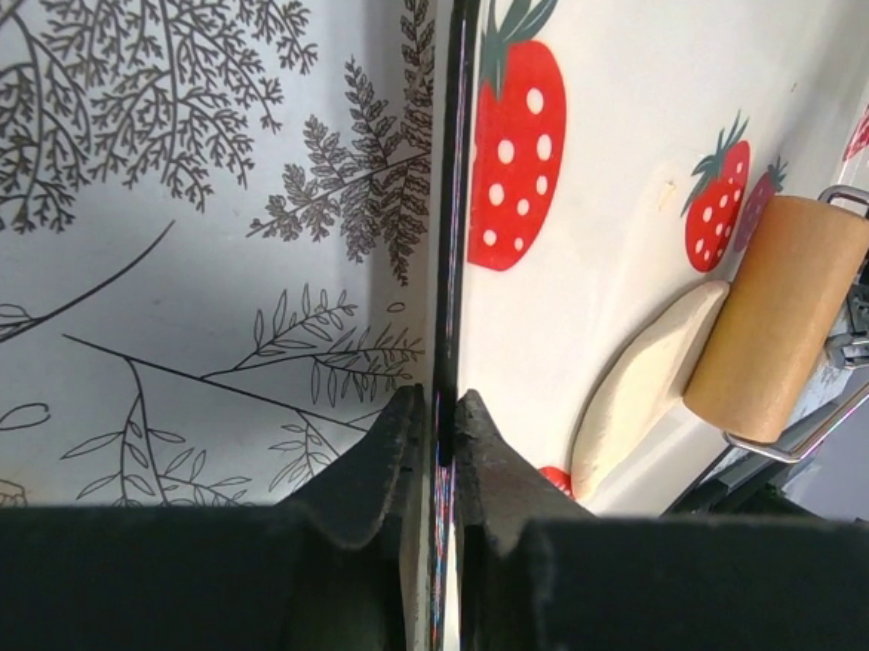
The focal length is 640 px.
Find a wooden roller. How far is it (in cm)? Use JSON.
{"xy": [810, 239], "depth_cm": 23.8}
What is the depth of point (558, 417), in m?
0.21
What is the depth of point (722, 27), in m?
0.19
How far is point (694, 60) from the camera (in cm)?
18.7
